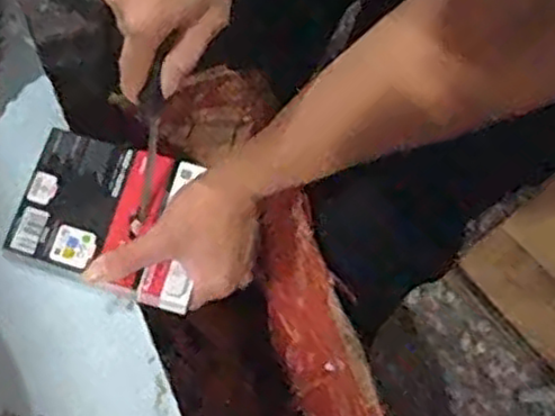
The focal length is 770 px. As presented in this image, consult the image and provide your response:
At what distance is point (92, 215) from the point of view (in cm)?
51.2

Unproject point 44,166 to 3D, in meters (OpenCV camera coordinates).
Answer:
(-0.162, -0.029, 0.519)

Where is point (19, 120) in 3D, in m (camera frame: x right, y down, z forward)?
(-0.190, -0.065, 0.545)

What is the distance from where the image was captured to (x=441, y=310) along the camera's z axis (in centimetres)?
124.8

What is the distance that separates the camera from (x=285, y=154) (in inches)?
18.01

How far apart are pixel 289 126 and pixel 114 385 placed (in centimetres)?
19.8

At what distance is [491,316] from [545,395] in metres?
0.133

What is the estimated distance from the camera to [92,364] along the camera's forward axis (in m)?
0.488

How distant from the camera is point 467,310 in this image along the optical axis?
1.238 meters

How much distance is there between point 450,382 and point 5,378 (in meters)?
0.857

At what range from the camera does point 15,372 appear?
1.563 ft

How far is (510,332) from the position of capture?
121.0 cm

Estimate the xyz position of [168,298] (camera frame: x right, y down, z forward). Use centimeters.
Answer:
(-7.2, 6.0, 50.2)

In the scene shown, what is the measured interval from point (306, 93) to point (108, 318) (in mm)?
195

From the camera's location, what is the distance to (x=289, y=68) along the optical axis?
2.386ft

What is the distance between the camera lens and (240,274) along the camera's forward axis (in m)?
0.496
